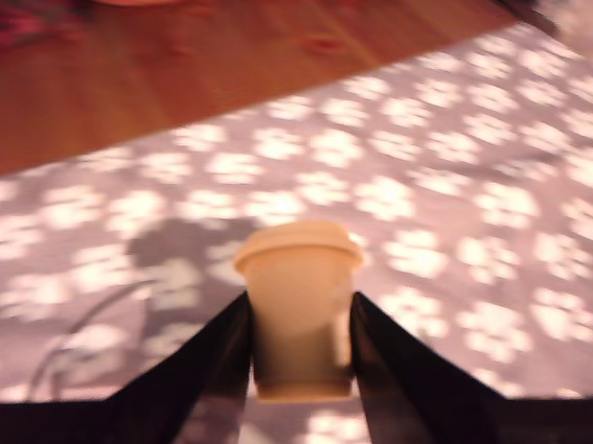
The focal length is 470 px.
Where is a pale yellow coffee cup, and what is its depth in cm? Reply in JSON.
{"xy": [296, 266], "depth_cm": 11.6}
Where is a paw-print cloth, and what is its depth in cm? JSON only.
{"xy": [461, 158], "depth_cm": 33.6}
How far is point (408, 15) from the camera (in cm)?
47.0
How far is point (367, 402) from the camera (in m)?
0.104
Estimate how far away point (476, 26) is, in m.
0.456
